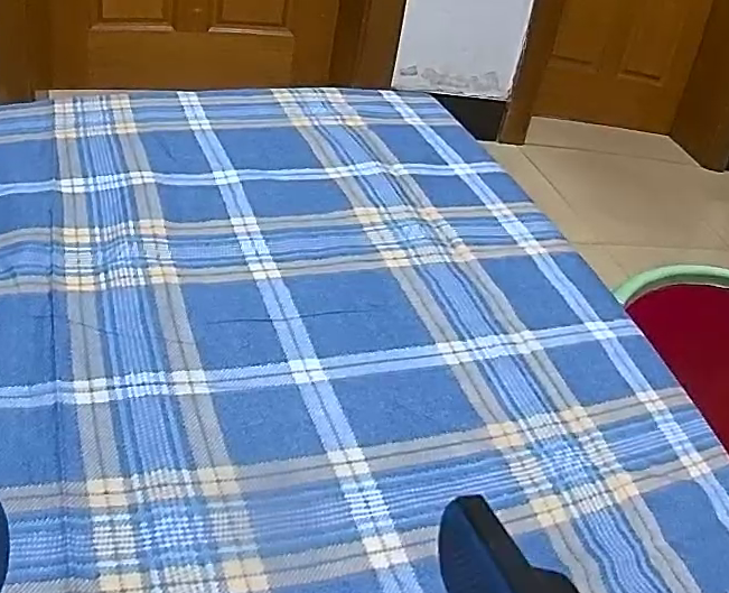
So how far away from us is the point at (694, 77) in this picture? Measure in cm. Just the number. Answer: 218.6
How far into the scene is the point at (230, 135), counting from the camera? Measure in cm. Just the number. Answer: 41.7
Along the viewing direction, how far away is the point at (573, 509)? Measure in cm. Just the number. Answer: 24.6
